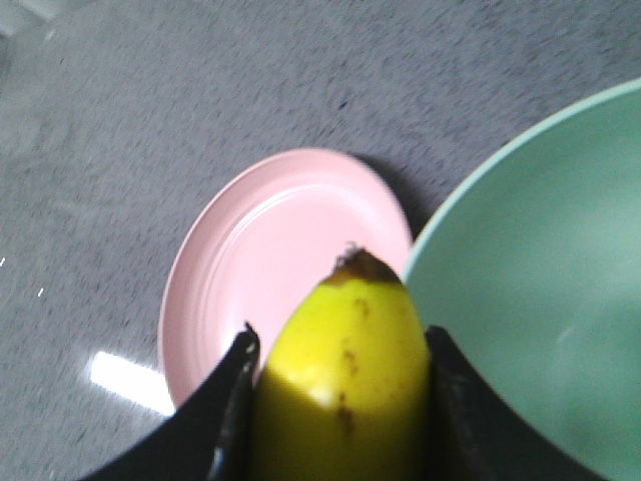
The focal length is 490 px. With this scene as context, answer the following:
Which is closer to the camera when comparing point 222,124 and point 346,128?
point 346,128

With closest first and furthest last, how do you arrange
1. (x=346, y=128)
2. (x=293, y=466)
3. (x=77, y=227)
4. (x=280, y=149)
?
(x=293, y=466)
(x=346, y=128)
(x=280, y=149)
(x=77, y=227)

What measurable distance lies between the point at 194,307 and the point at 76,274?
0.197 meters

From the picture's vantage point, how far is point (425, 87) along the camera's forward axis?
324 millimetres

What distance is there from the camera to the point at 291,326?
9.6cm

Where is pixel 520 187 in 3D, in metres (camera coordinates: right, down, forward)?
(0.075, -0.016, 0.190)

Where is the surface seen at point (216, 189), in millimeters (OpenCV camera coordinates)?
(-90, -34, 411)

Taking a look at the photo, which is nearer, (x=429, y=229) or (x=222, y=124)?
(x=429, y=229)

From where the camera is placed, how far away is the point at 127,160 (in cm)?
50.7

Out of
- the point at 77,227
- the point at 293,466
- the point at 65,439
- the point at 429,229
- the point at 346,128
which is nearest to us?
the point at 293,466

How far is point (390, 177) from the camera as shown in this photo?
0.316 metres

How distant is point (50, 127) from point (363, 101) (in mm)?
484

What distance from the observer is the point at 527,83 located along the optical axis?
0.284 m

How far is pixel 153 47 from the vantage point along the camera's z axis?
1.826ft

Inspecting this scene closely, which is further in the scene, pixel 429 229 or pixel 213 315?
pixel 213 315

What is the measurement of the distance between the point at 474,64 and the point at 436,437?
0.897ft

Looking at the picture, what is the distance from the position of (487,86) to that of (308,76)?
0.492ft

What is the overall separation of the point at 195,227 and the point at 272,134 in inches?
3.78

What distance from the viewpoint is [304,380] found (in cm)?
8.7

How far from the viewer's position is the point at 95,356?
42.7cm

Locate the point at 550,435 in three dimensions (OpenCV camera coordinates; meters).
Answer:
(0.094, 0.085, 0.205)

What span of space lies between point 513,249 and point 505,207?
0.022 m

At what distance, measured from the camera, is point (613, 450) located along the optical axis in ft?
0.645
